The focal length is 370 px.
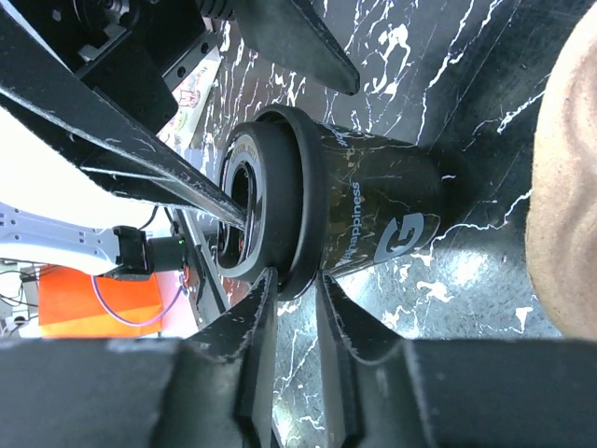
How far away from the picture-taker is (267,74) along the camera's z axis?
368 mm

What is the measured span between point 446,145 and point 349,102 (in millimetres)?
91

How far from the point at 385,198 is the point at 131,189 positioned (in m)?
0.12

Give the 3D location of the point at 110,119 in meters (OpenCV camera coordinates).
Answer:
(-0.070, -0.040, 0.131)

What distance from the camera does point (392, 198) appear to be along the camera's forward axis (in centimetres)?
16.1

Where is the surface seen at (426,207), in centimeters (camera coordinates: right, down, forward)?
(6.1, -1.0, 17.9)

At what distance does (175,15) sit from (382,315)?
215 millimetres

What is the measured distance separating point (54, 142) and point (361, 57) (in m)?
0.19

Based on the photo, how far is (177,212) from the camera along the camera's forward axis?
697mm

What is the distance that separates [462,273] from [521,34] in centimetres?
11.5

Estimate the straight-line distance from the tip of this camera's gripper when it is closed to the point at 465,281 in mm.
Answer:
98

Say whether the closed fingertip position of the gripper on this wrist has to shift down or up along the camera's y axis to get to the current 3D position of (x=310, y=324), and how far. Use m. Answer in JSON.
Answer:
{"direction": "down", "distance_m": 0.067}

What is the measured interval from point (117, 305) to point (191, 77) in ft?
2.09

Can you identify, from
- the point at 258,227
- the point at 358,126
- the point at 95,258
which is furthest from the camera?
the point at 95,258

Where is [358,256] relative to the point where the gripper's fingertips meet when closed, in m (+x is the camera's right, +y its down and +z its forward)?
(0.026, -0.007, 0.010)

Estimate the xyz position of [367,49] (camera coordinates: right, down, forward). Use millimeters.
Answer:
(43, -120, 243)

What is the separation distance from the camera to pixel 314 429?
0.34 meters

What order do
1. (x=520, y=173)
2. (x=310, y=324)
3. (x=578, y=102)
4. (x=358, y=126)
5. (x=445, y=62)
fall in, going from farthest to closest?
(x=310, y=324) > (x=358, y=126) > (x=445, y=62) > (x=520, y=173) > (x=578, y=102)

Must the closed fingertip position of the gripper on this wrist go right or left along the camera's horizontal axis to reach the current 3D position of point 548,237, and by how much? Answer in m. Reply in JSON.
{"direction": "right", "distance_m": 0.064}

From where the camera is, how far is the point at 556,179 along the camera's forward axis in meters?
0.09

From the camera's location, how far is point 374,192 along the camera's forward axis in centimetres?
15.5

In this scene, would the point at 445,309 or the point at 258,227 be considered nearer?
the point at 258,227

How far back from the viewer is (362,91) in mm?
249

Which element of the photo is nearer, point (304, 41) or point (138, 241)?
point (304, 41)

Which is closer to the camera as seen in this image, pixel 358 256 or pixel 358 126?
pixel 358 256

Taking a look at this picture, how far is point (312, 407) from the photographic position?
0.34 meters

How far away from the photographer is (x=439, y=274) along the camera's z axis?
0.673ft
